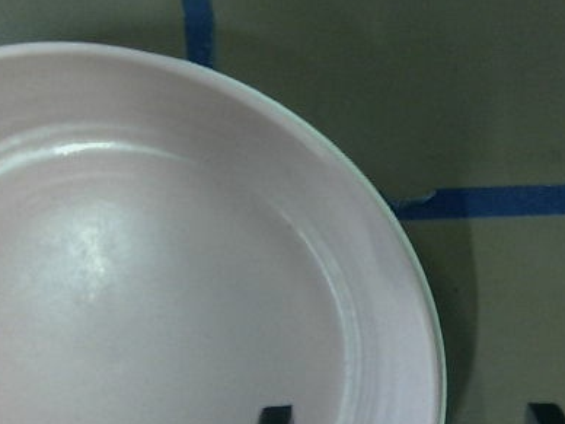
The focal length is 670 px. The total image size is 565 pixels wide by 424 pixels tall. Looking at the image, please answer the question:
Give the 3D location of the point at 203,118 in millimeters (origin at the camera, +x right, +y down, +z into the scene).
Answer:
(-24, -28, 207)

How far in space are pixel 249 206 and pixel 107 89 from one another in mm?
57

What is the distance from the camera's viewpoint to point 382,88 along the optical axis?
0.22m

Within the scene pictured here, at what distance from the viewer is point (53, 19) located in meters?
0.23

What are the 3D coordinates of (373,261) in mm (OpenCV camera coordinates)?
(29, 16, 210)

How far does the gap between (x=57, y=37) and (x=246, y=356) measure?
12.5cm

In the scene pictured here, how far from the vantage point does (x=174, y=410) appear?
0.24 meters

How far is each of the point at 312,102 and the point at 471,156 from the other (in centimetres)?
5.5

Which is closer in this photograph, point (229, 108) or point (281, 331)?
point (229, 108)

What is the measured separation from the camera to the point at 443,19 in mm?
209

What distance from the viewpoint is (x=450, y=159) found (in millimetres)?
217

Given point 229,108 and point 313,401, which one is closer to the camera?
point 229,108

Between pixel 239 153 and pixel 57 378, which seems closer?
pixel 239 153

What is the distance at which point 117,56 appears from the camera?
0.635 feet

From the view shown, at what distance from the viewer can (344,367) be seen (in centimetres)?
22.7

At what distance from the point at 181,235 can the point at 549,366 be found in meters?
0.13

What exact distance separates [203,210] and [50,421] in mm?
98

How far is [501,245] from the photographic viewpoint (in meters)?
0.22

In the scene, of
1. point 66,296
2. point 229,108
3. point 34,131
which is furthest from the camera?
point 66,296

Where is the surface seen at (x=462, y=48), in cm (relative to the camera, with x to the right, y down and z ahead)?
(5.7, -5.2, 21.0)

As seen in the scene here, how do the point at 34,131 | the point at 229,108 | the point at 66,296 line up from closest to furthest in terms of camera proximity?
the point at 229,108, the point at 34,131, the point at 66,296

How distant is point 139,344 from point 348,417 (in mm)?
77

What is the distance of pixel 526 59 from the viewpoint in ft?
0.68
